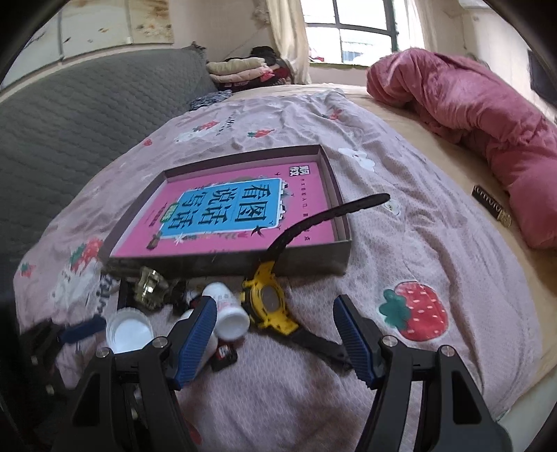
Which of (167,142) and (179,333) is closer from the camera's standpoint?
(179,333)

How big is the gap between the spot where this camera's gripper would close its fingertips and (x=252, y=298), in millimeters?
35

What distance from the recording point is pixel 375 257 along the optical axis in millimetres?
186

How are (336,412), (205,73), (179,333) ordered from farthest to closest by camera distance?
(205,73)
(336,412)
(179,333)

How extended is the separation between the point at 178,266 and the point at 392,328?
0.652ft

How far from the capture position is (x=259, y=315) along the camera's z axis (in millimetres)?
156

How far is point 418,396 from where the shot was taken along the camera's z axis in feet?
0.327

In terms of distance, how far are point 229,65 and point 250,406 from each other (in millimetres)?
2085

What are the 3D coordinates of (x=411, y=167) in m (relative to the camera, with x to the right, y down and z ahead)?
(0.220, -0.125, 0.283)

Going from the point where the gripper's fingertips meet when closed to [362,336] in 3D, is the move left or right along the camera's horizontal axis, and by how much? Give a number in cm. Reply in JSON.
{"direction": "right", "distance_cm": 3.5}

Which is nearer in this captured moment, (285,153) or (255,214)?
(255,214)

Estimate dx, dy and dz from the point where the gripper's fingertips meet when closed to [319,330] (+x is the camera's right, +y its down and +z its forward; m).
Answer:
(0.032, 0.032, 0.027)

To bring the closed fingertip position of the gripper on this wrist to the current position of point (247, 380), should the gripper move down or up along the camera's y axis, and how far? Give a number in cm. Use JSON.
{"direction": "down", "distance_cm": 6.3}

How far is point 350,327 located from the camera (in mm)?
89

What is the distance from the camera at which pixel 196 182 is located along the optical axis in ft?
1.148

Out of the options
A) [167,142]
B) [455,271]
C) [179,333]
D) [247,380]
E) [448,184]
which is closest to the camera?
[179,333]

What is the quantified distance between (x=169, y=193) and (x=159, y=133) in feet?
1.833

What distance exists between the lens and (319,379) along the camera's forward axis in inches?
4.85

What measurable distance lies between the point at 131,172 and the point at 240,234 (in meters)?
0.455

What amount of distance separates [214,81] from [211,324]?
204.4cm

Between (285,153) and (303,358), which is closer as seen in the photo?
(303,358)

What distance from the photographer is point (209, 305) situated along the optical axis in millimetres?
107

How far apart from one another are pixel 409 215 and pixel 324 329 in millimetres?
186

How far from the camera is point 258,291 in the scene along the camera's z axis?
0.162 m

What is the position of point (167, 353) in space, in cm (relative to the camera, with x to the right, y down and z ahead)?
(-4.3, 4.3, 6.8)

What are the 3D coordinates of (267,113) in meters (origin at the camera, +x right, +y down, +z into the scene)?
(-0.030, -0.433, 0.618)

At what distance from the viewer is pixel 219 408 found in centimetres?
12.0
